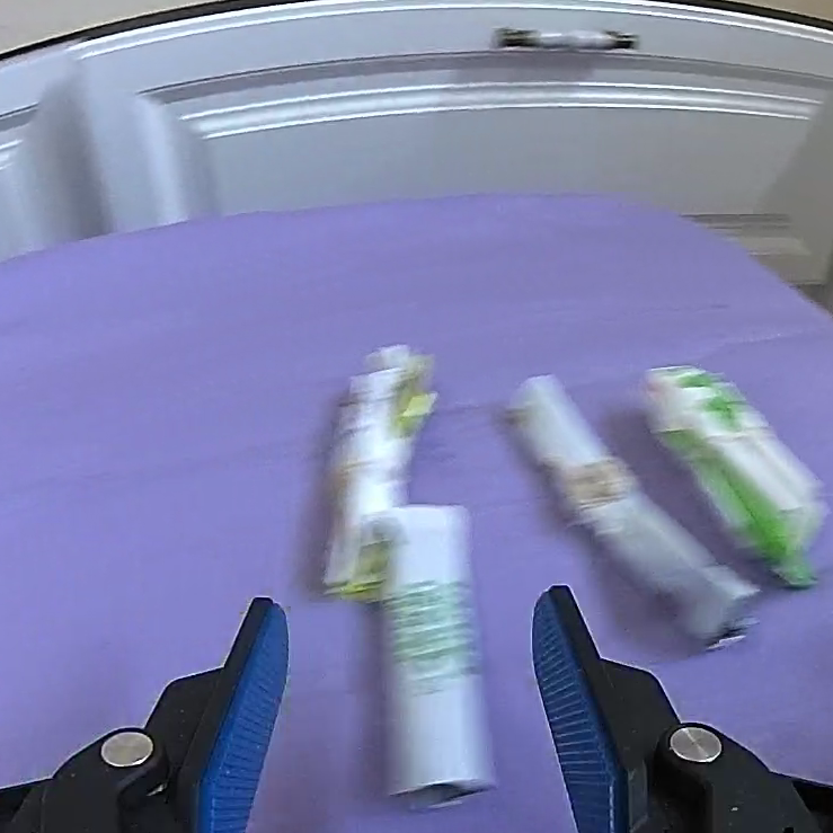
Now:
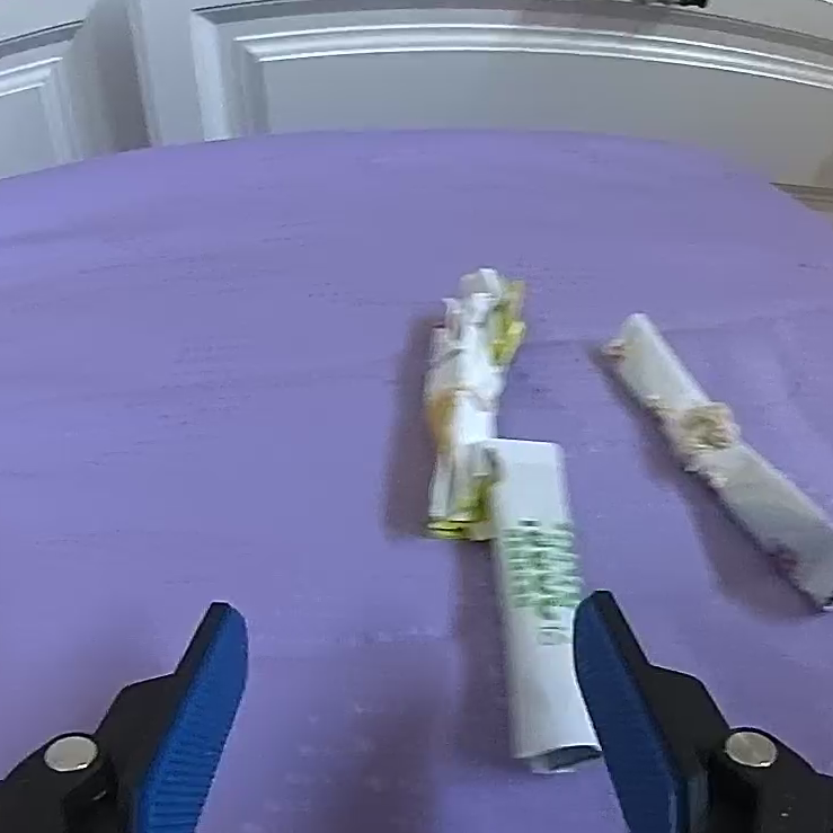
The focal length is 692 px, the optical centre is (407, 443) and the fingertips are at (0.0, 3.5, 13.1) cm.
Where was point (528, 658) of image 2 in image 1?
[414, 706]
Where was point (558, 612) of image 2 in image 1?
[444, 663]
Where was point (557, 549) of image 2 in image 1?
[448, 606]
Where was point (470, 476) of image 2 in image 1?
[362, 544]
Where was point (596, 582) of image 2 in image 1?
[488, 633]
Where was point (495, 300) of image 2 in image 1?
[404, 374]
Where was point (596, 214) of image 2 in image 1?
[512, 276]
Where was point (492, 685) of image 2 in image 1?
[380, 732]
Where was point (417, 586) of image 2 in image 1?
[322, 644]
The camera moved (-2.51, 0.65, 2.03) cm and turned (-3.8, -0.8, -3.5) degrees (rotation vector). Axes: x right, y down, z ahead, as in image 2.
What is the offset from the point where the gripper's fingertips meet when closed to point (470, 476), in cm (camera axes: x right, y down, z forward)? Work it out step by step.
In image 1: (362, 544)
Lens distortion: small
Without the rotation = (362, 544) rotated by (3.8, 0.8, 3.5) degrees = (367, 495)
Disparity in x = 367 - 470 = -103 px
Pixels from centre = 367 - 407 = -40 px
Depth = (focal length · move right - pixels from centre · move ahead) / disparity = (692 · (-2.51) - (-40) · 2.03) / (-103) = (-1736.92 - (-81.2)) / (-103) = -1655.72 / (-103) = 16.1 cm
Right of the camera = (x - centre x) · depth / focal length = (470 - 407) · 16.1 / 692 = 1.5 cm
Down from the camera = (y - centre y) · depth / focal length = (476 - 443) · 16.1 / 692 = 0.8 cm
From the fingertips = (right, down, depth) - fingertips = (1.5, 0.8, 16.1) - (0.0, 3.5, 13.1) = (1.5, -2.7, 3.0) cm
Between the fingers? no
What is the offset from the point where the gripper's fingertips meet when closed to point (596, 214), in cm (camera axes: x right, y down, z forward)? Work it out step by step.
In image 1: (512, 276)
Lens distortion: too large to triangulate
Depth ≈ 28.9 cm
Right of the camera ≈ 8.5 cm
Down from the camera ≈ -10.2 cm
From the fingertips = (right, down, depth) - fingertips = (8.5, -10.2, 28.9) - (0.0, 3.5, 13.1) = (8.5, -13.7, 15.8) cm
Between the fingers? no
